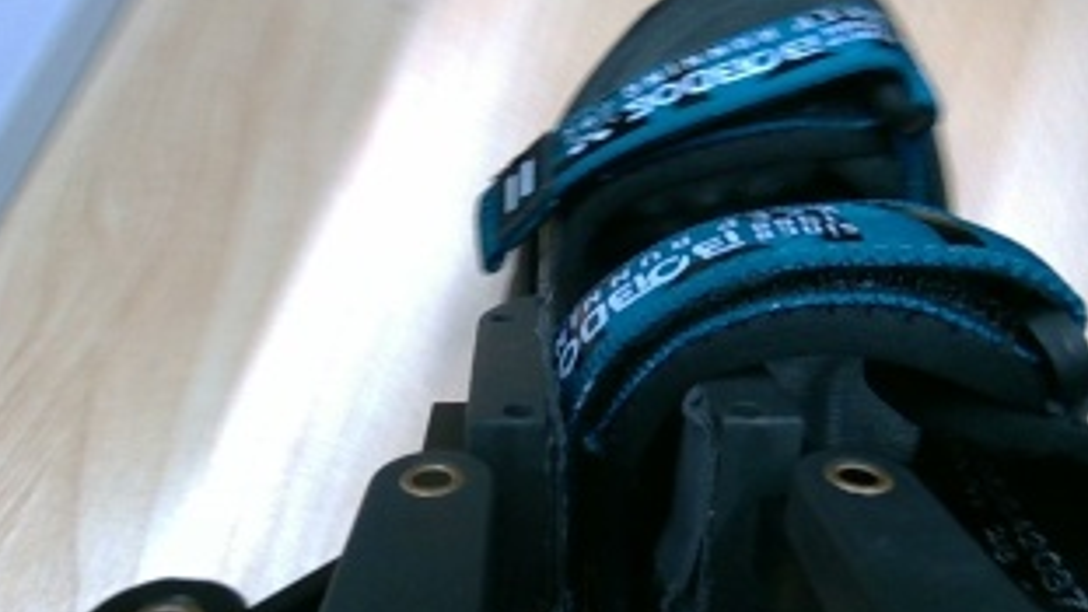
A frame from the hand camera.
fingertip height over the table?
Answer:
0.057 m
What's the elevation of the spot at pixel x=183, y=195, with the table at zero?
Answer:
0.000 m
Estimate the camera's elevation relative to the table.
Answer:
0.159 m
